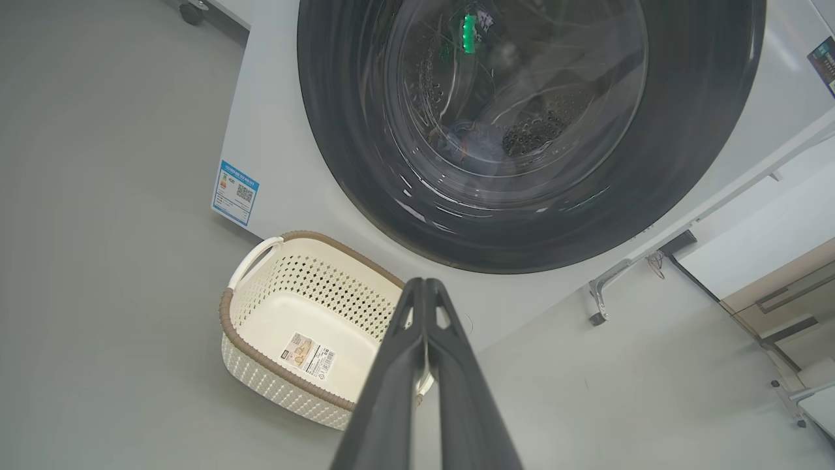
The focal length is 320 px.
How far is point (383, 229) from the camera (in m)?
0.475
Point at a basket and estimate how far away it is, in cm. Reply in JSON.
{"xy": [308, 304], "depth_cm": 56.8}
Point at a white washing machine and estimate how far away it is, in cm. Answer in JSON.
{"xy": [503, 139], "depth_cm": 44.9}
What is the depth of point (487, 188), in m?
0.470
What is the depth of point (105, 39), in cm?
67.6
